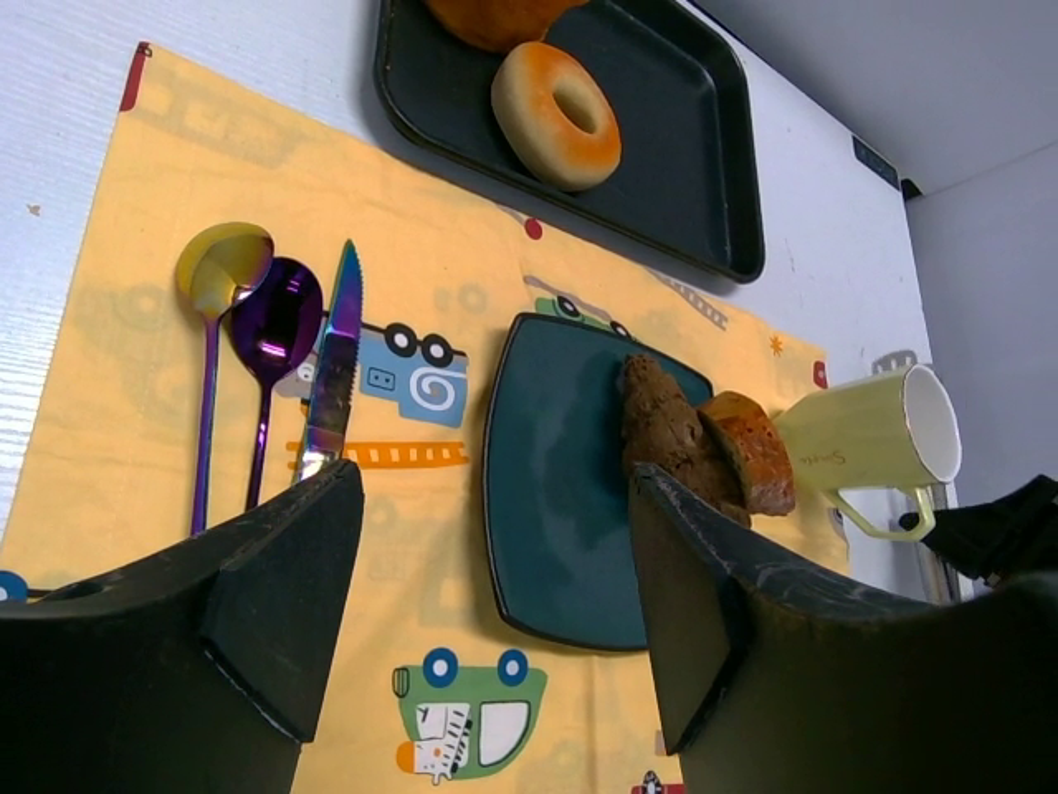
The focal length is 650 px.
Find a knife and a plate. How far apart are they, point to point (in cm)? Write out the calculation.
Knife: at (331, 364), depth ≈ 31.2 cm
Plate: at (554, 497), depth ≈ 35.7 cm
Gap in the image plane ≈ 13.0 cm
Depth gap = 35.7 - 31.2 = 4.5 cm
Straight-line distance = √(gap in the image plane² + depth gap²) = √(13.0² + 4.5²) = 13.8 cm
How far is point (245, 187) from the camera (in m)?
0.31
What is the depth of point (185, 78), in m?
0.30
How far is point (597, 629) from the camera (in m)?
0.35
